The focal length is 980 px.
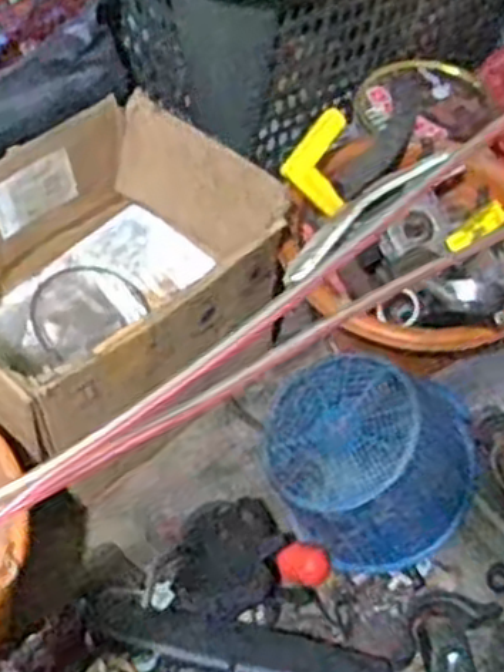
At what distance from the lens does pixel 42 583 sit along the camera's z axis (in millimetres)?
846

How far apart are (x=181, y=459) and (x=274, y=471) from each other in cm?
14.9

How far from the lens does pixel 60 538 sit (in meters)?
0.875

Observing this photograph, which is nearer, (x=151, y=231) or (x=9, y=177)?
(x=9, y=177)

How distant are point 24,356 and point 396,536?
38.6cm

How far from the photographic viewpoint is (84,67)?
0.929 metres

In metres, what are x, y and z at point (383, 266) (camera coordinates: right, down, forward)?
(0.121, -0.062, 0.906)

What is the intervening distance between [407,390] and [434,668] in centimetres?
23.3

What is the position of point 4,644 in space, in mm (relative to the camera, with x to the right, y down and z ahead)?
(-207, 259, 812)

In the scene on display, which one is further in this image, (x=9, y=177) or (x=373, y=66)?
(x=373, y=66)

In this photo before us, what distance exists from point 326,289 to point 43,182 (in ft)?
0.931

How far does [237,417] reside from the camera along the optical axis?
0.977 metres

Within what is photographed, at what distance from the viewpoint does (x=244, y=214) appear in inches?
35.71

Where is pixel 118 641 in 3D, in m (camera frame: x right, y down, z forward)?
(-0.111, 0.254, 0.804)

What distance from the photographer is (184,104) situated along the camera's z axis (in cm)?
101.9

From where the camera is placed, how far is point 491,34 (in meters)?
1.163

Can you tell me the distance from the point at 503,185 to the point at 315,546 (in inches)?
15.43

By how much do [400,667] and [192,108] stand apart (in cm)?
58.1

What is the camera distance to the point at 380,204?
0.905 m

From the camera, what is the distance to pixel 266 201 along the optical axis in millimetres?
884
